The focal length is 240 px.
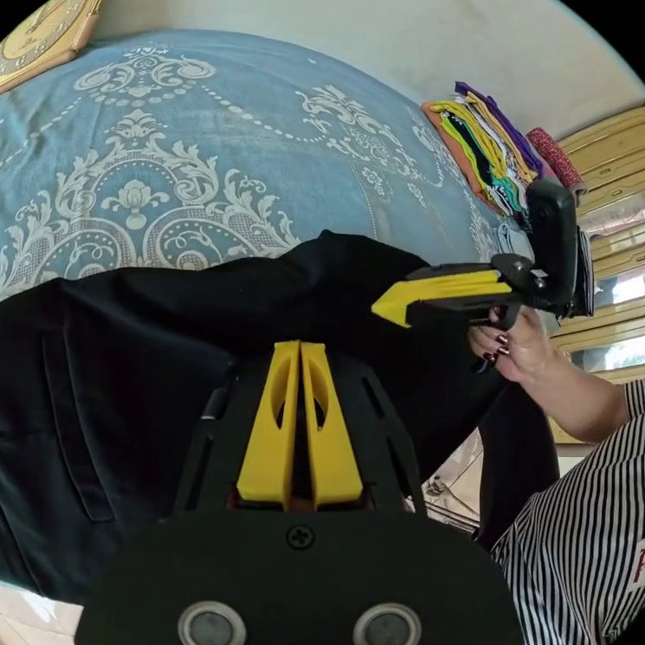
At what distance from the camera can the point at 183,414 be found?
0.144 meters

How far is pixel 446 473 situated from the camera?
117.7 cm

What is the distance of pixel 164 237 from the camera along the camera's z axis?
190 mm

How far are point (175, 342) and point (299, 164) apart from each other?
0.283 m

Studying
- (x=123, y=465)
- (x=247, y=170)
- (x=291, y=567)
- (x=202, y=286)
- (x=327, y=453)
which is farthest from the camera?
(x=247, y=170)

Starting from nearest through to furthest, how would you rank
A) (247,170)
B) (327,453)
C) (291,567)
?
(291,567), (327,453), (247,170)

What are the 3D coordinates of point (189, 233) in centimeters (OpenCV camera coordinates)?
(-12.3, -8.8, 20.3)

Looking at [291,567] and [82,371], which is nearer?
[291,567]

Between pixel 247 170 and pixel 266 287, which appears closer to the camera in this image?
pixel 266 287

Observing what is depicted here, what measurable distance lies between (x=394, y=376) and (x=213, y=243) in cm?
23.1

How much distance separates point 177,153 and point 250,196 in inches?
4.22

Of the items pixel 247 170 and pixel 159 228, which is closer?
pixel 159 228

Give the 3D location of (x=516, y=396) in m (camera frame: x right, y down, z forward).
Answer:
(0.476, 0.161, 0.468)

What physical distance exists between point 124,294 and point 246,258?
107 mm

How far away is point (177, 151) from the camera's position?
0.705 feet

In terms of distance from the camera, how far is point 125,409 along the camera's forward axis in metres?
0.120

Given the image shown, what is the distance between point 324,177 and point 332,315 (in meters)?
0.213

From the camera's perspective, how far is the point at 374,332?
10.16 inches

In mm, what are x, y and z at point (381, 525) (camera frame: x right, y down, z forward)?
(15, 47, 44)

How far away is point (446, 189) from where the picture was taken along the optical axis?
0.548m

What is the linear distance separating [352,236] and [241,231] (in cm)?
12.5

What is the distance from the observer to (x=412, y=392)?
26.9 centimetres

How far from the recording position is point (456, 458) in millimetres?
1251
